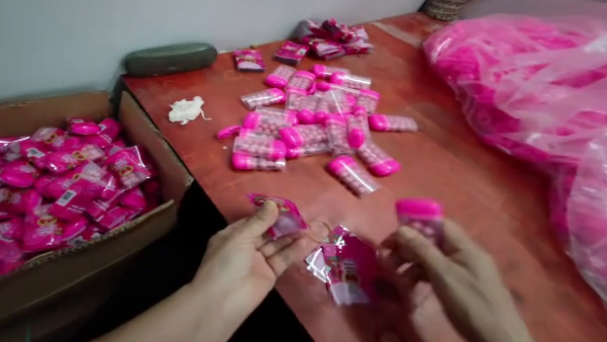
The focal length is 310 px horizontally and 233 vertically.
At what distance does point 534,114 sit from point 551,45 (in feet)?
0.835

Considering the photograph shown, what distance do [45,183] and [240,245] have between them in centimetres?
31.4

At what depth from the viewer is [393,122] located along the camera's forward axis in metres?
0.539

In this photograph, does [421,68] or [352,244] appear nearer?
[352,244]

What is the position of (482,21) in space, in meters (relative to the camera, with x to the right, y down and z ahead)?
(0.371, -0.414, 0.671)

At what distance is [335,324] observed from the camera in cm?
36.4

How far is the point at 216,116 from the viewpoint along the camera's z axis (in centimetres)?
46.2

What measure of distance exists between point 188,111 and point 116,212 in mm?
225

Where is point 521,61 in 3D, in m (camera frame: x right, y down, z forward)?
(0.302, -0.207, 0.480)

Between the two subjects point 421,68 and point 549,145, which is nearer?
point 549,145

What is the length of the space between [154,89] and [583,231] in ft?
1.987

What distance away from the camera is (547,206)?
1.760ft

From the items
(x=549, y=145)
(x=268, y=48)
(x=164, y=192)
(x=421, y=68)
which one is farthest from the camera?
(x=421, y=68)

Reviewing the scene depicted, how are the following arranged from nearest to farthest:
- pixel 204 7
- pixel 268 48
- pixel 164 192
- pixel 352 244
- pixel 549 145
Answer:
1. pixel 352 244
2. pixel 164 192
3. pixel 549 145
4. pixel 268 48
5. pixel 204 7

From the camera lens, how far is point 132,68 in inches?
16.87

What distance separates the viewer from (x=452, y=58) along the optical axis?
0.583m

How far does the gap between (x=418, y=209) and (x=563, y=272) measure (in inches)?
9.72

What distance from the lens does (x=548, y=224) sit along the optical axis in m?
0.517

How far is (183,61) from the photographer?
46.2 centimetres

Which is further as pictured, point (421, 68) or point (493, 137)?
point (421, 68)

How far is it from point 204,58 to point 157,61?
0.081 m

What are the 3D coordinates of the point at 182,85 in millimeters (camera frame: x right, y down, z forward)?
(-205, -189, 482)

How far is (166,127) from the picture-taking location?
1.414ft
